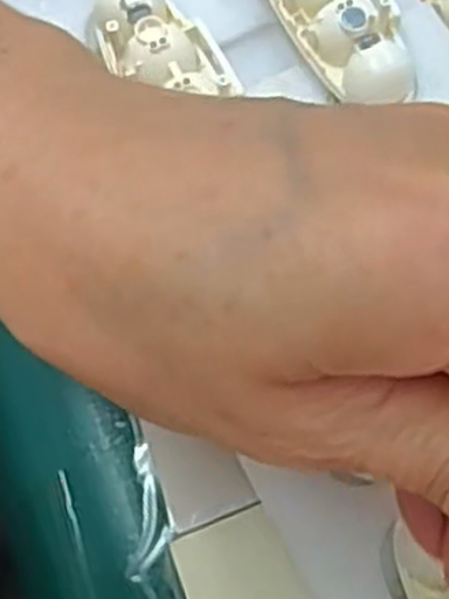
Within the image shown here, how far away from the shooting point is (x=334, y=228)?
12.5 cm

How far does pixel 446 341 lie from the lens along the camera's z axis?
12.5 centimetres

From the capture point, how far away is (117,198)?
0.137 m

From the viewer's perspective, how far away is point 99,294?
0.450 ft

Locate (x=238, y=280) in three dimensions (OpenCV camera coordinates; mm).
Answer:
(2, -3, 127)

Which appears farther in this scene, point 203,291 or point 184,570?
point 184,570

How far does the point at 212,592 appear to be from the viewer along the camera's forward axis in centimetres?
22.7

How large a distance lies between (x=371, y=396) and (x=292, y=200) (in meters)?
0.034

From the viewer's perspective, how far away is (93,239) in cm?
13.6

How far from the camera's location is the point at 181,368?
13.9 cm

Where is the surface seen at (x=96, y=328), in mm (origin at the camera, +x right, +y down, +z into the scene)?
(-18, 4, 141)

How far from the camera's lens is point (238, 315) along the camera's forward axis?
12.8 centimetres

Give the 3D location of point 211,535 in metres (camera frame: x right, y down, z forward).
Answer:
(-0.003, 0.054, 0.230)

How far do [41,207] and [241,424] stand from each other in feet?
0.140

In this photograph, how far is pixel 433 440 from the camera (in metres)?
0.143

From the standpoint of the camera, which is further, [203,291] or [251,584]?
[251,584]

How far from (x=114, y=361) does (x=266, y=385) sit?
24mm

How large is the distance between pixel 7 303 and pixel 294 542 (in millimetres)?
101

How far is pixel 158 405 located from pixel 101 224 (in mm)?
30

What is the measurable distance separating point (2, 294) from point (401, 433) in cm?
6.3
